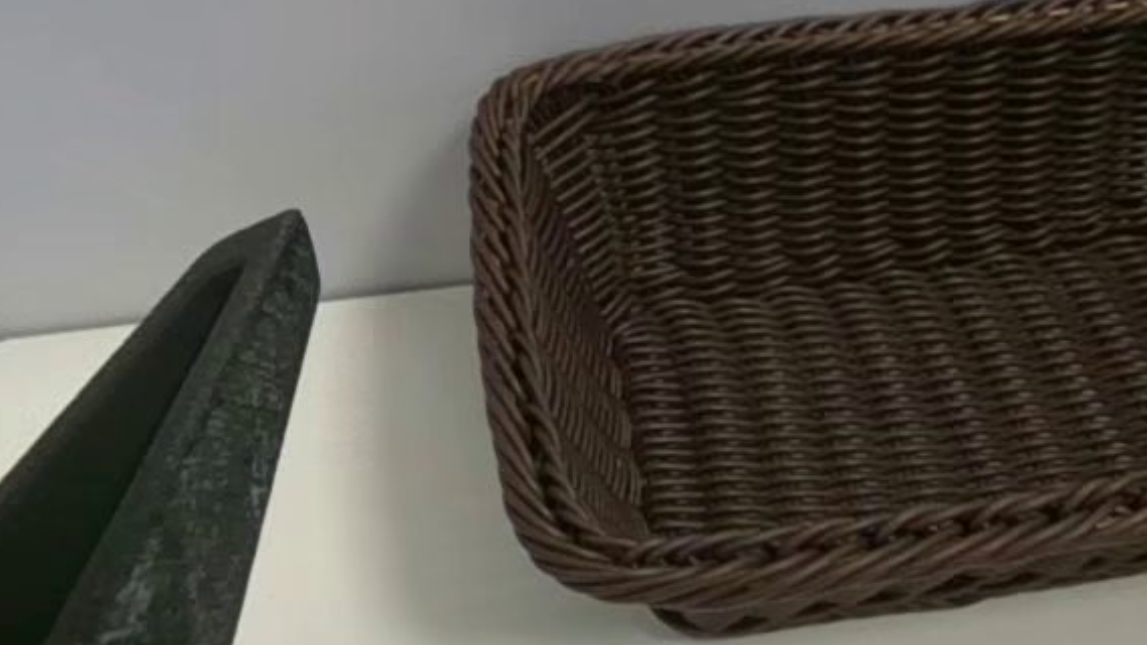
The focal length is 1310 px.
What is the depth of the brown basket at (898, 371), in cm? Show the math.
Real size ≈ 18.7 cm
Opposite edges: (1006, 3), (1081, 579)
Size in the image = √((1081 - 1006)² + (579 - 3)²) = 581 px
Depth = focal length × real size / size in the image = 1310 × 18.7 / 581 = 42.2 cm
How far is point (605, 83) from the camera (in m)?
0.424
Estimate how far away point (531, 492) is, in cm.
31.9
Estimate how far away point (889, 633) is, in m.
0.397
